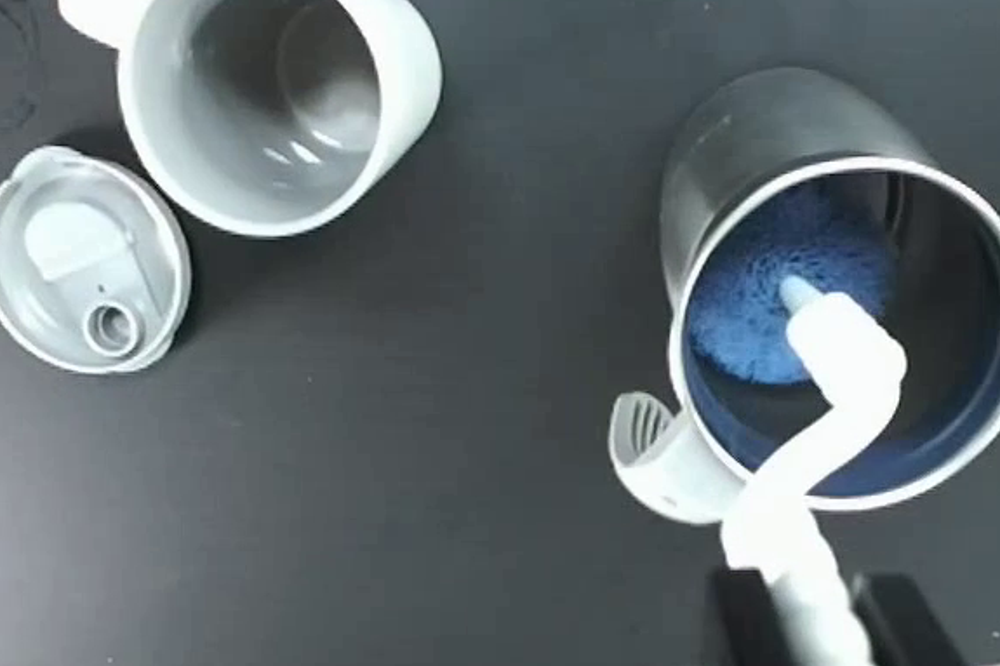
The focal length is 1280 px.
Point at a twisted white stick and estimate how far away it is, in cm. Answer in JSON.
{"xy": [832, 647], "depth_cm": 14.9}
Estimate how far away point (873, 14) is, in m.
0.487
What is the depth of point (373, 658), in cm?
61.2
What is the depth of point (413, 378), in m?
0.556
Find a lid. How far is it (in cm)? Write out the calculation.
Location: (77, 277)
Opposite edges: (51, 364), (117, 166)
Apparent span = √((117 − 51)² + (364 − 166)²) = 209 px
Real span ≈ 8.8 cm
Distance = focal length × real span ÷ apparent span = 1280 × 8.8 ÷ 209 = 53.9 cm
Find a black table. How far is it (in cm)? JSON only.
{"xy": [439, 510], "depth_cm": 58.0}
